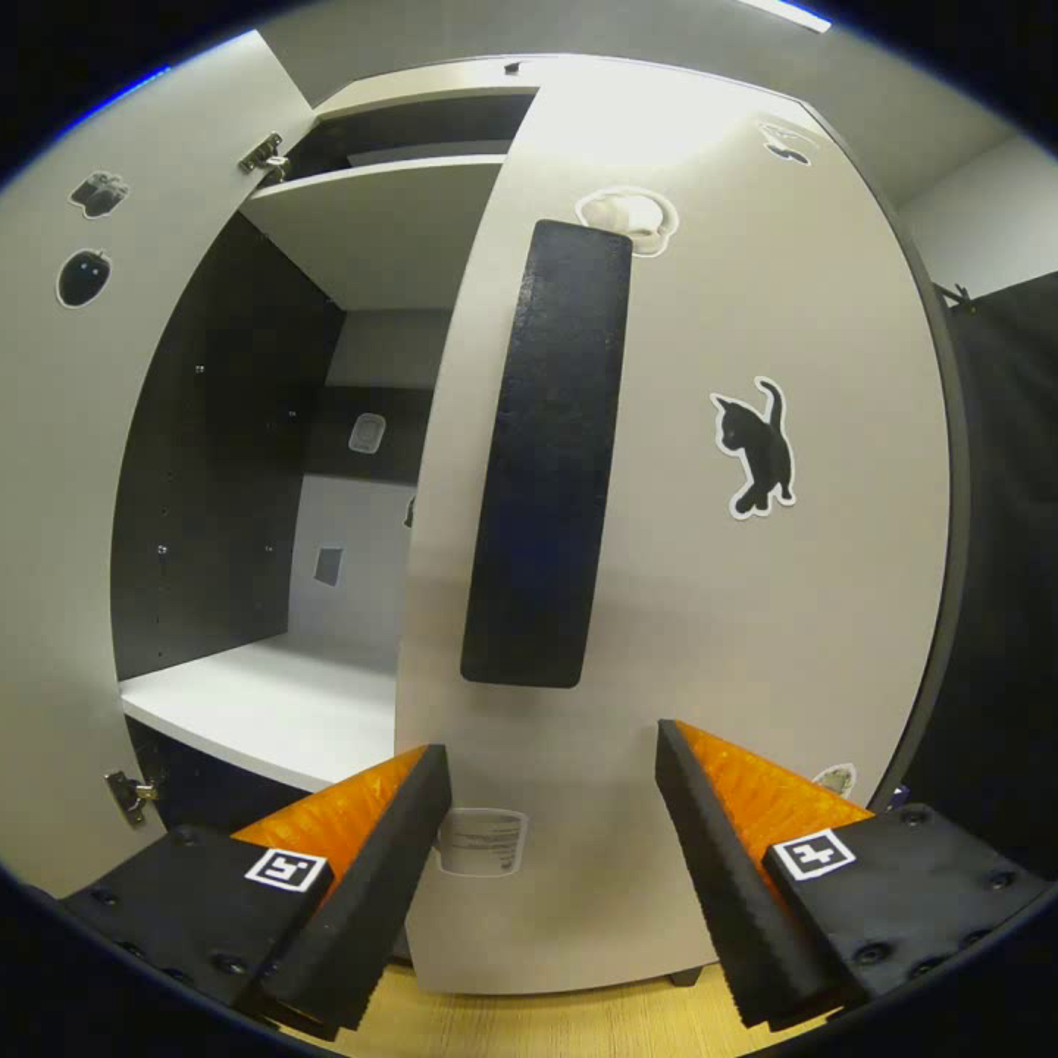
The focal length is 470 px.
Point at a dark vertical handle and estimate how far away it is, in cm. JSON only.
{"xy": [557, 406], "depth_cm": 13.9}
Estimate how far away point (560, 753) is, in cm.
15.9
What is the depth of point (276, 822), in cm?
8.1
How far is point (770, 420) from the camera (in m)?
0.165
